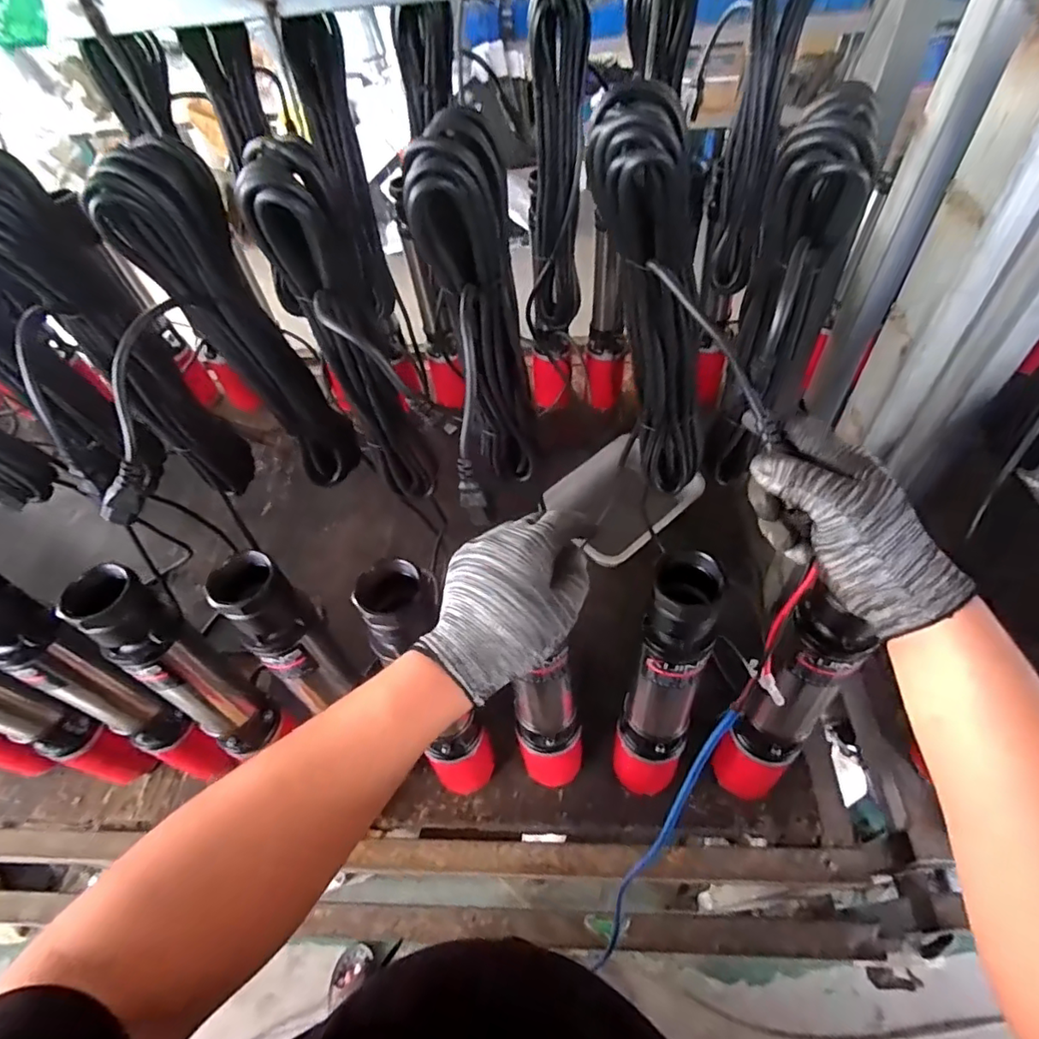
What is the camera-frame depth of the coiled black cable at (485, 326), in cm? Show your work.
Opposite edges: (441, 109), (488, 513)
Real span parallel to the image plane ≈ 34.8 cm
Span in pixels = √((488 - 441)² + (513 - 109)²) = 407 px
Focal length ≈ 570 px
Distance from the camera = focal length × real span / span in pixels = 570 × 34.8 / 407 = 48.7 cm
